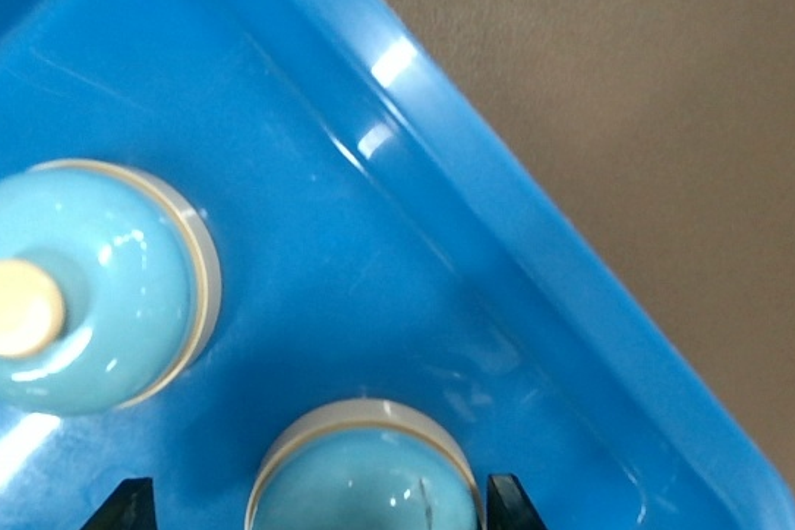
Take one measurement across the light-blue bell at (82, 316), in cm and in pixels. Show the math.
Real size ≈ 5.7 cm
Opposite edges: (40, 166), (108, 407)
Apparent size = √((108 - 40)² + (407 - 166)²) = 250 px
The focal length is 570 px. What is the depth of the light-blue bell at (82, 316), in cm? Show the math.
Distance = focal length · real size / apparent size = 570 · 5.7 / 250 = 13.0 cm
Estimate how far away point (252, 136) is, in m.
0.151
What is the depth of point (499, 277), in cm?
13.7
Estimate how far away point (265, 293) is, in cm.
15.6
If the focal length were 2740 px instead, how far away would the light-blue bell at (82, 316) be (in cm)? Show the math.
Distance = focal length · real size / apparent size = 2740 · 5.7 / 250 = 62.5 cm
